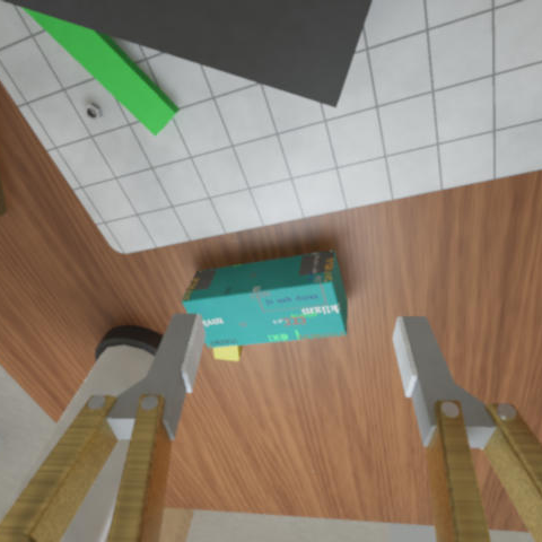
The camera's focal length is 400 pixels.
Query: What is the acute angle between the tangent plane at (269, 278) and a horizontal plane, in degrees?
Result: 90
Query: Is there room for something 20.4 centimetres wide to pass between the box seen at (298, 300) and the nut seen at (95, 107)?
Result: No
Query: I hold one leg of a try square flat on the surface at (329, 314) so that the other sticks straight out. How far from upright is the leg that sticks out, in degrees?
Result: 0
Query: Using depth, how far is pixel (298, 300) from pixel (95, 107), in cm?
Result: 19.2
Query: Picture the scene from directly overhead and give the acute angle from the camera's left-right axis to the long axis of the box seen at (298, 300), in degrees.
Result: 18
